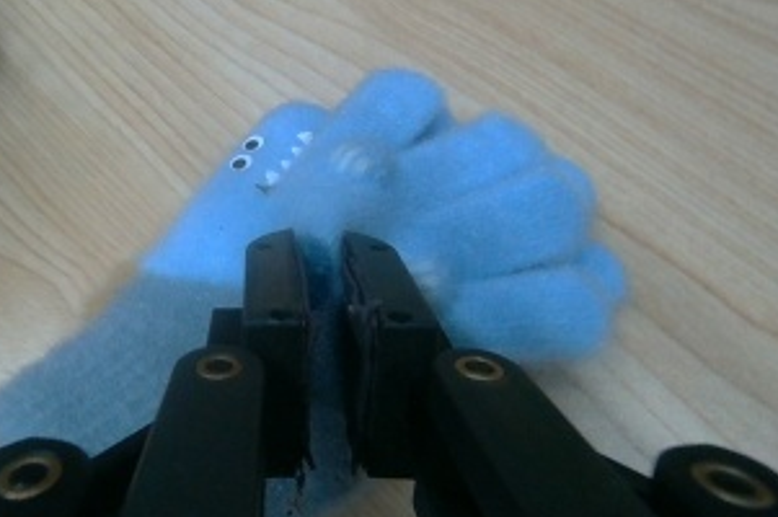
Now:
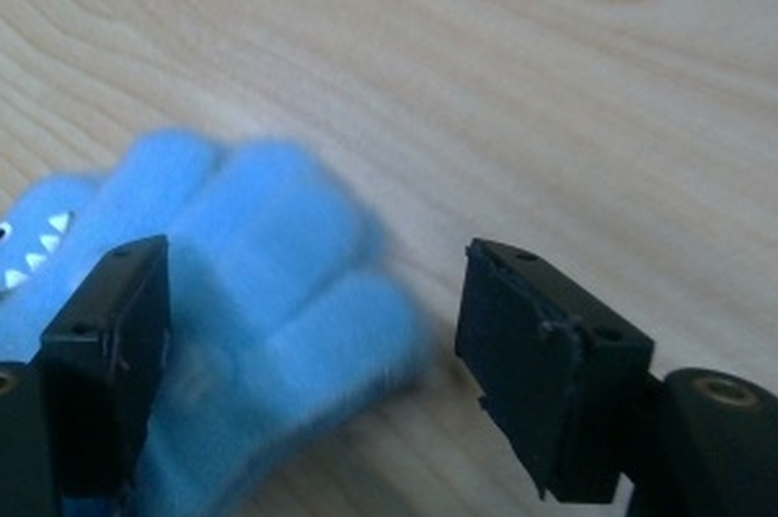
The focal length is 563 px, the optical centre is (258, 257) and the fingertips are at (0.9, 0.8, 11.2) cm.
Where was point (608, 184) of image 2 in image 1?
[775, 163]
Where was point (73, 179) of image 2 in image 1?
[306, 109]
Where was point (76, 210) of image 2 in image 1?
[315, 131]
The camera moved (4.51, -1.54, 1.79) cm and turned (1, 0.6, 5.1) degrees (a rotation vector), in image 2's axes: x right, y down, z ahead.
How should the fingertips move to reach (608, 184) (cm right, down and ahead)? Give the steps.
Same point in image 1: (775, 163)
Lens distortion: small
With the camera's turn undone = (775, 163) rotated by (-1, -0.6, -5.1) degrees = (753, 129)
Parallax in x = 753 − 608 = 145 px
Pixels from centre = 753 − 258 = 495 px
Depth = (focal length × move right − pixels from centre × move ahead) / parallax = (563 × 4.51 − 495 × 1.79) / 145 = (2539.13 − 886.05) / 145 = 1653.08 / 145 = 11.4 cm
Right of the camera = (x − centre x) × depth / focal length = (608 − 258) × 11.4 / 563 = 7.1 cm
Down from the camera = (y − centre y) × depth / focal length = (184 − 257) × 11.4 / 563 = -1.5 cm
Offset = (right, down, depth) − fingertips = (7.1, -1.5, 11.4) − (0.9, 0.8, 11.2) = (6.2, -2.3, 0.2) cm
Would closing now pinch that exact spot? no
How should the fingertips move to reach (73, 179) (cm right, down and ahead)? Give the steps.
Same point in image 1: (306, 109)
Lens distortion: small
With the camera's turn undone = (306, 109) rotated by (-1, -0.6, -5.1) degrees = (287, 116)
Parallax in x = 287 − 73 = 214 px
Pixels from centre = 287 − 258 = 29 px
Depth = (focal length × move right − pixels from centre × move ahead) / parallax = (563 × 4.51 − 29 × 1.79) / 214 = (2539.13 − 51.91) / 214 = 2487.22 / 214 = 11.6 cm
Right of the camera = (x − centre x) × depth / focal length = (73 − 258) × 11.6 / 563 = -3.8 cm
Down from the camera = (y − centre y) × depth / focal length = (179 − 257) × 11.6 / 563 = -1.6 cm
Offset = (right, down, depth) − fingertips = (-3.8, -1.6, 11.6) − (0.9, 0.8, 11.2) = (-4.7, -2.4, 0.4) cm
Would closing now pinch that exact spot? no
